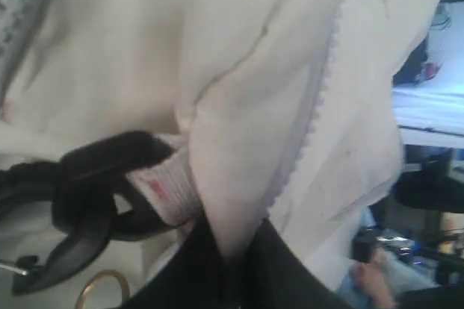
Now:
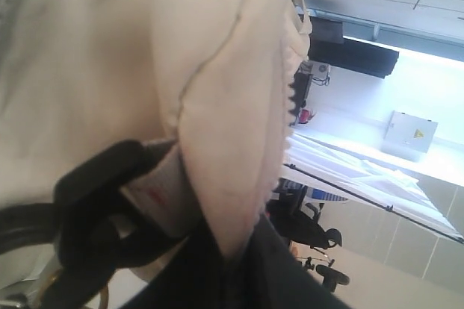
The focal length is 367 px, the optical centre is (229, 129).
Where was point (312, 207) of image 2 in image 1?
[463, 170]
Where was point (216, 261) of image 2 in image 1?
on the gripper
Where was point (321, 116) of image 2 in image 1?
[450, 64]
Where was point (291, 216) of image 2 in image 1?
[438, 185]
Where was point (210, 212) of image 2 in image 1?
moved
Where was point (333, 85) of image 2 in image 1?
[457, 25]
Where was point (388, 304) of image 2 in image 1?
out of view
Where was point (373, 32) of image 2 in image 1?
out of view
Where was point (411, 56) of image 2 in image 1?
out of view
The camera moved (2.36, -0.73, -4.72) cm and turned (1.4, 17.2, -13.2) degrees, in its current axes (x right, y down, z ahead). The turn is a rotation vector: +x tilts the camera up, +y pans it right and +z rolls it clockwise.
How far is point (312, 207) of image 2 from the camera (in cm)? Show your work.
In image 1: (463, 170)
Lens distortion: small
With the camera's turn undone = (463, 170) rotated by (-1.4, -17.2, 13.2) degrees = (317, 208)
Shift in x = 317 - 312 = 5 px, too small to triangulate
Estimated depth ≈ 318.3 cm
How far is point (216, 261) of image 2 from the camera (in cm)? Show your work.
In image 1: it moves with the camera, so can't triangulate
Estimated depth ≈ 8.2 cm
